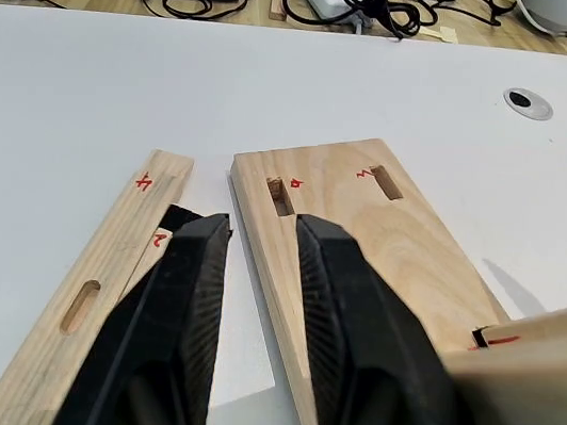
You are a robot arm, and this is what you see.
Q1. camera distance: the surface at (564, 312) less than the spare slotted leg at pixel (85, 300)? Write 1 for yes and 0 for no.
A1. 1

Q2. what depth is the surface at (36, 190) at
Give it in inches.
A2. 9 inches or so.

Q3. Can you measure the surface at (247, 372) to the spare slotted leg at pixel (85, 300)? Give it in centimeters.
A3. ~11 centimeters

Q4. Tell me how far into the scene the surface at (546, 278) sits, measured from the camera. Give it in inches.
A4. About 11 inches from the camera.

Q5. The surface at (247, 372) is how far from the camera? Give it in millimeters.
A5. Around 191 millimeters.

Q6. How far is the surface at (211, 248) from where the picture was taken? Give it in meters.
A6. Estimated at 0.08 meters.

